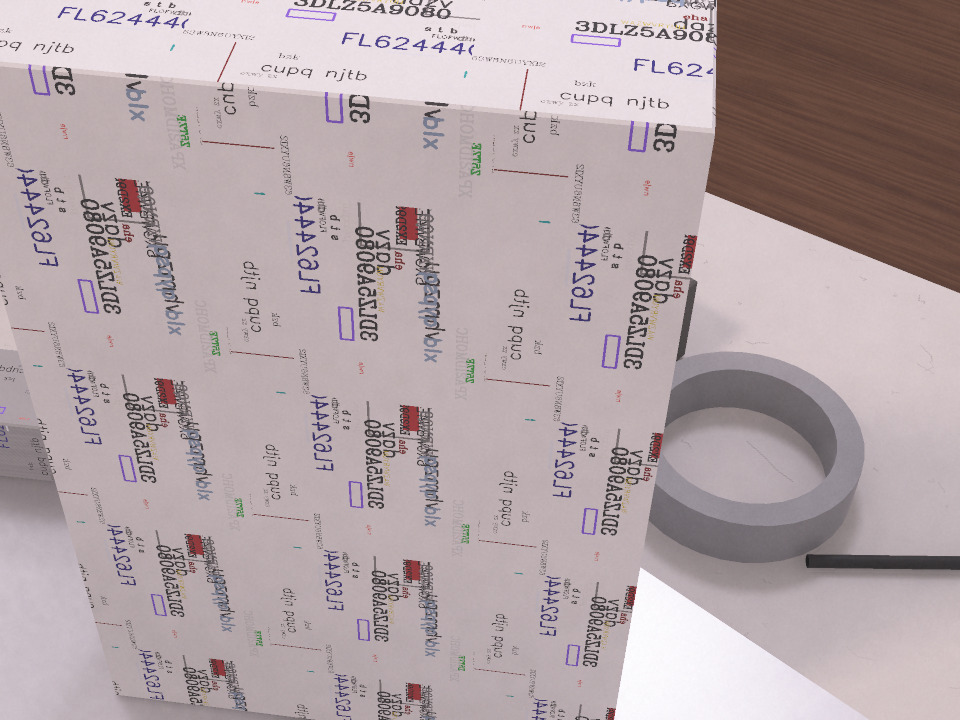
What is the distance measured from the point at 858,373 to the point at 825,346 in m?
0.021

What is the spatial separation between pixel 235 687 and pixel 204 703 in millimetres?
19

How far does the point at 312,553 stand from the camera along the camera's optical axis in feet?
1.462

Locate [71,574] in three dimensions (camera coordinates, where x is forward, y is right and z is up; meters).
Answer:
(0.560, -0.162, -0.085)

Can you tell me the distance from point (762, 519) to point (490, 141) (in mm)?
281

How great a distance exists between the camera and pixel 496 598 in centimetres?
45.0

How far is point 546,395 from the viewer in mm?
383

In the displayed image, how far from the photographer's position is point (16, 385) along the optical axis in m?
0.586

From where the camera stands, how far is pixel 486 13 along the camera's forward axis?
350 millimetres

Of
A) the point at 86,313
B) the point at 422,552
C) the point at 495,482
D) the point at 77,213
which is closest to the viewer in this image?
the point at 77,213

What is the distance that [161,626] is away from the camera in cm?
48.6

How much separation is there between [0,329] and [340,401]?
324mm

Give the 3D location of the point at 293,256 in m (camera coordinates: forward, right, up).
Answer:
(0.359, -0.047, 0.026)

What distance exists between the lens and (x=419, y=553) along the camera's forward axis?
439 mm

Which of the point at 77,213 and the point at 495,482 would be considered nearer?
the point at 77,213

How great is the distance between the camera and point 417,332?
14.65 inches

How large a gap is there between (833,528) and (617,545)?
0.617ft

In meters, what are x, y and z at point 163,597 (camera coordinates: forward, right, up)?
(0.473, -0.106, -0.080)

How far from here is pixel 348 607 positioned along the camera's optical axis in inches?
18.26

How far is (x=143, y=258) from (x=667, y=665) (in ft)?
0.897

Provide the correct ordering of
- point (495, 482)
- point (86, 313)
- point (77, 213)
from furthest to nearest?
point (495, 482) > point (86, 313) > point (77, 213)

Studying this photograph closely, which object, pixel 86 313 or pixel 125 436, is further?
pixel 125 436
